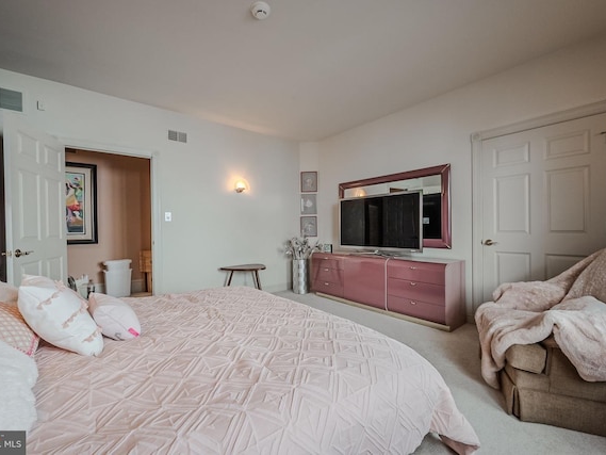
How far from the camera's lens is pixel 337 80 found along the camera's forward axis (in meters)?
3.00

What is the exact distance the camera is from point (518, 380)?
5.55ft

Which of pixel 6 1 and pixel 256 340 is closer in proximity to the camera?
pixel 256 340

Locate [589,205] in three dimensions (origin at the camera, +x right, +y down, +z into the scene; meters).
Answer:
(2.50, -0.20, 2.55)

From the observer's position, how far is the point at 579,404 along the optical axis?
5.17 ft

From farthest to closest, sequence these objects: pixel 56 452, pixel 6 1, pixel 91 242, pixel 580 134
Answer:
1. pixel 91 242
2. pixel 580 134
3. pixel 6 1
4. pixel 56 452

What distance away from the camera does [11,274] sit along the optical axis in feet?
6.96

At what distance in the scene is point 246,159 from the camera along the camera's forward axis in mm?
4379

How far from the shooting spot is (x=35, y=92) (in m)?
2.73

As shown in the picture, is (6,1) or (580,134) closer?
(6,1)

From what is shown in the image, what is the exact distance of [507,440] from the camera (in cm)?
151

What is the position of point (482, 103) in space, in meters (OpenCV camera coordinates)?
(1.97, -1.36, 3.15)

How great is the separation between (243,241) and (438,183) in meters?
2.84

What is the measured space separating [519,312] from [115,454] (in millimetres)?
2385

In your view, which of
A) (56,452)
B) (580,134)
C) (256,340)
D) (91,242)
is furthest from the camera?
(91,242)

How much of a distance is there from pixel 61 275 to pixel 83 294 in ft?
1.92

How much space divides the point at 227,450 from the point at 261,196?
4.01 metres

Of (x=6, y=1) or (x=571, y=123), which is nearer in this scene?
(x=6, y=1)

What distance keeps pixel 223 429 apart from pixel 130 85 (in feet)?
11.3

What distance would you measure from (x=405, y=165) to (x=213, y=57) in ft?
8.74

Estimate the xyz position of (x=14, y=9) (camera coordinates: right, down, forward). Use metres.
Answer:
(-2.00, -1.51, 1.86)

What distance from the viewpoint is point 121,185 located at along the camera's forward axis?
4635 millimetres

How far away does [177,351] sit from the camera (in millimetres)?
1182
